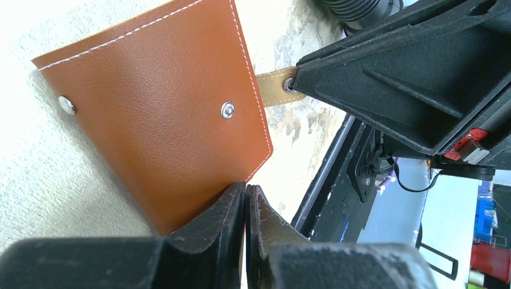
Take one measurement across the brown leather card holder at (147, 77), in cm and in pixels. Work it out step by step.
Actual span ≈ 8.8 cm
Edge pixels: (126, 22), (237, 181)
Span in the image = √((237 − 126)² + (181 − 22)²) = 194 px
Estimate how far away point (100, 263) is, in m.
0.031
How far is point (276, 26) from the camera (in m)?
0.183
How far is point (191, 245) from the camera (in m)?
0.065
